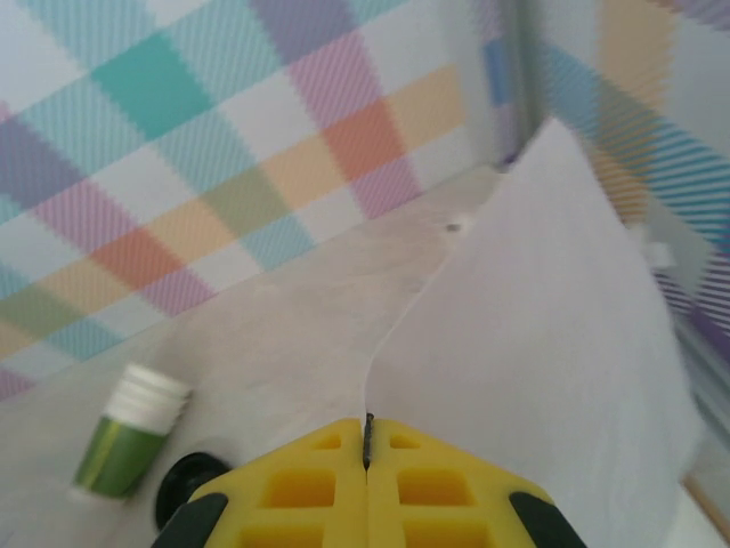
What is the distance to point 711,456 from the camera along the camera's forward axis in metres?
0.312

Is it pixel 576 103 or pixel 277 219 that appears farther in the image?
pixel 277 219

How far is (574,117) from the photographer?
0.515m

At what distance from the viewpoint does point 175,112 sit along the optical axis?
0.491 metres

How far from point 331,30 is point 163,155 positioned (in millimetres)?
238

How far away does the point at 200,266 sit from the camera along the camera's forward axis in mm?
654

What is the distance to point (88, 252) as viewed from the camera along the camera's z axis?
58.9cm

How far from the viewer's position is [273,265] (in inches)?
27.08

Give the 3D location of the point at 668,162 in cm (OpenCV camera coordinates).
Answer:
(27.4, -10.0, 39.3)

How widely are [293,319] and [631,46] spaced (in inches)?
18.64

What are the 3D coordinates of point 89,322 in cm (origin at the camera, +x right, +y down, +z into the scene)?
(-41.1, 7.1, 67.7)

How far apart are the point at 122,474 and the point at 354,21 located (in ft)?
1.864

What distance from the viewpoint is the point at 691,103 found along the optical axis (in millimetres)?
339

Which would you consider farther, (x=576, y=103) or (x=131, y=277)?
(x=131, y=277)

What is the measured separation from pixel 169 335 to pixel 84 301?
12.6 centimetres

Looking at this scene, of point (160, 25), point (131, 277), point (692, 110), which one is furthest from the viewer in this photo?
point (131, 277)

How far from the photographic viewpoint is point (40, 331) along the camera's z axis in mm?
666
